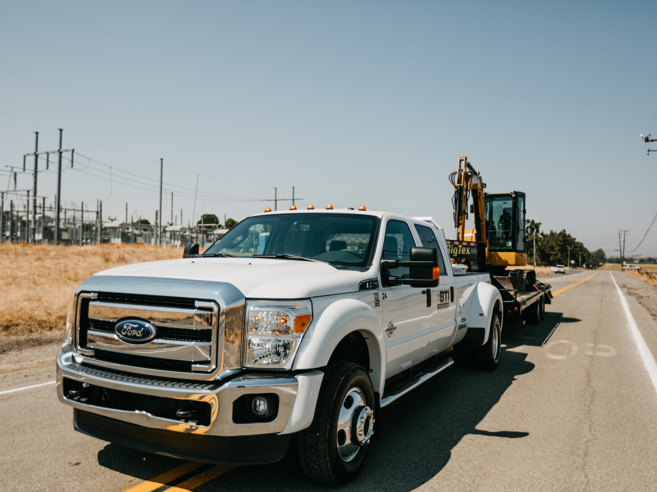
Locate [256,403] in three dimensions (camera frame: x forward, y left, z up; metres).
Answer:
(2.99, 0.44, -0.97)

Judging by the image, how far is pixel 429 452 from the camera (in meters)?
4.12

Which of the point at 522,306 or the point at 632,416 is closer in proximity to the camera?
the point at 632,416

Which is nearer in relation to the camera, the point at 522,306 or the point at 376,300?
the point at 376,300

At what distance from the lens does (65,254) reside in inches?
980

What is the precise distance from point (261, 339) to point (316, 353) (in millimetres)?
370

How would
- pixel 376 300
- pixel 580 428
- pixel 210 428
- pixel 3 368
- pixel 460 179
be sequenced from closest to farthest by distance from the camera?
1. pixel 210 428
2. pixel 376 300
3. pixel 580 428
4. pixel 3 368
5. pixel 460 179

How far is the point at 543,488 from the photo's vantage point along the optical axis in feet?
11.4

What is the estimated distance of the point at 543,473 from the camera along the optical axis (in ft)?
12.2

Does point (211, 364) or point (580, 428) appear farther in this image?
point (580, 428)

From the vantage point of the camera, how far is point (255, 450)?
2.98 metres

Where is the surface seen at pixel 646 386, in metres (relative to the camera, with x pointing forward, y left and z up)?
(6.44, -4.31, -1.90)

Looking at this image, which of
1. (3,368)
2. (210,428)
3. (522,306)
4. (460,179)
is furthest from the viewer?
(460,179)

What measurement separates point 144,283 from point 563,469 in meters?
3.49

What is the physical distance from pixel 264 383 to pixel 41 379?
4.61 m

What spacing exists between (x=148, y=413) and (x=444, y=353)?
14.1ft

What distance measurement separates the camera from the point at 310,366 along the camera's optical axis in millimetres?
3057

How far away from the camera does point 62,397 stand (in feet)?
11.4

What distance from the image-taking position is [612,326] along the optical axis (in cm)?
1254

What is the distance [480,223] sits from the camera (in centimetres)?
1295

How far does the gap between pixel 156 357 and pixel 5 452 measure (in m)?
1.94

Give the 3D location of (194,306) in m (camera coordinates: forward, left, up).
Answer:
(3.02, 0.83, -0.38)

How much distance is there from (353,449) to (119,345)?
5.93 feet
